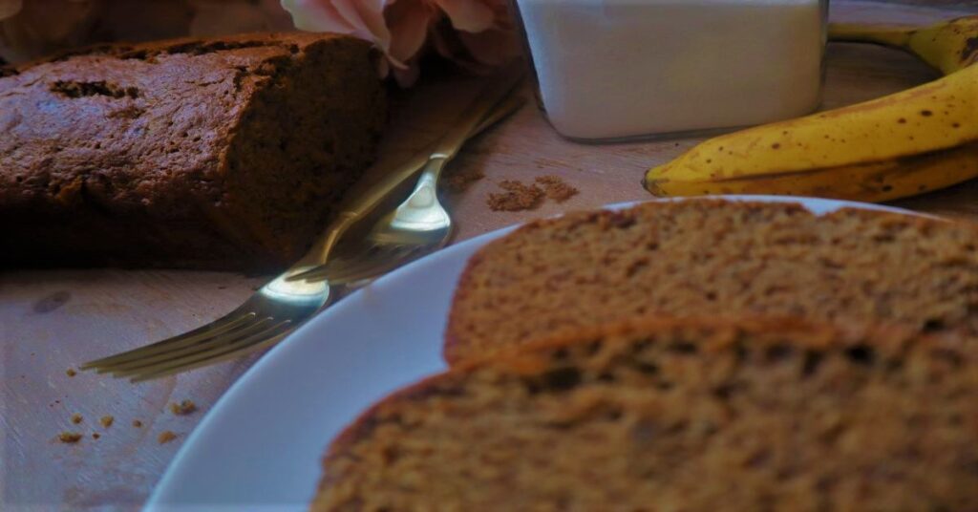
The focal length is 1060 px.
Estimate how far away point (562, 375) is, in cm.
20.9
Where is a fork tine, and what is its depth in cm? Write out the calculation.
Pixel: (173, 342)
Endpoints: (79, 367), (253, 314)
Size in the image = √((253 − 79)² + (367 − 314)²) = 182 px
True size ≈ 5.0 cm
Distance from the camera = focal length × true size / size in the image = 1060 × 5.0 / 182 = 29.1 cm
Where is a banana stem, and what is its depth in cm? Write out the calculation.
Pixel: (871, 33)
Endpoints: (828, 32), (912, 34)
Size in the image = √((912 − 828)² + (34 − 32)²) = 84 px
True size ≈ 3.0 cm
Distance from the camera = focal length × true size / size in the image = 1060 × 3.0 / 84 = 37.9 cm
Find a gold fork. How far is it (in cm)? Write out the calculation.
Pixel: (286, 288)
Endpoints: (133, 380), (512, 101)
Size in the image = √((512 − 133)² + (380 − 101)²) = 471 px
True size ≈ 13.3 cm
Distance from the camera = focal length × true size / size in the image = 1060 × 13.3 / 471 = 29.9 cm
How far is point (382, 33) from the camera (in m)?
0.40
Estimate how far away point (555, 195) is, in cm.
34.2
